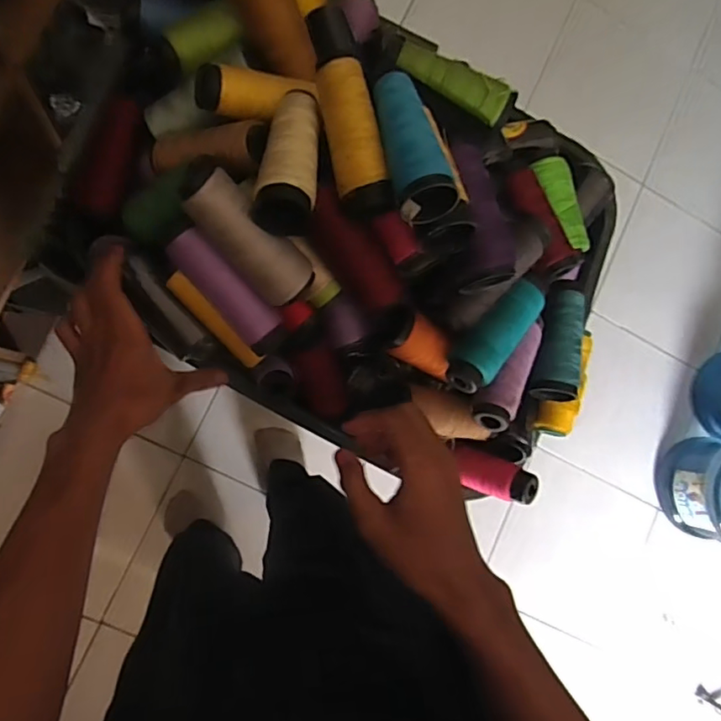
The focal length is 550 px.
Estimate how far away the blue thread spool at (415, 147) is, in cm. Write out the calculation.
Edge pixels: (380, 76), (437, 221)
Physical span ~ 10.7 cm
Apparent span = sqrt((437 - 380)**2 + (221 - 76)**2) = 156 px
Depth = focal length * physical span / apparent span = 550 * 10.7 / 156 = 37.7 cm
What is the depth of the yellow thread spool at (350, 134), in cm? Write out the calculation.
Edge pixels: (333, 60), (369, 213)
Physical span ~ 11.1 cm
Apparent span = sqrt((369 - 333)**2 + (213 - 60)**2) = 157 px
Depth = focal length * physical span / apparent span = 550 * 11.1 / 157 = 38.9 cm
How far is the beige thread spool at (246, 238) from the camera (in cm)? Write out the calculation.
Edge pixels: (190, 169), (307, 296)
Physical span ~ 12.6 cm
Apparent span = sqrt((307 - 190)**2 + (296 - 169)**2) = 173 px
Depth = focal length * physical span / apparent span = 550 * 12.6 / 173 = 40.1 cm
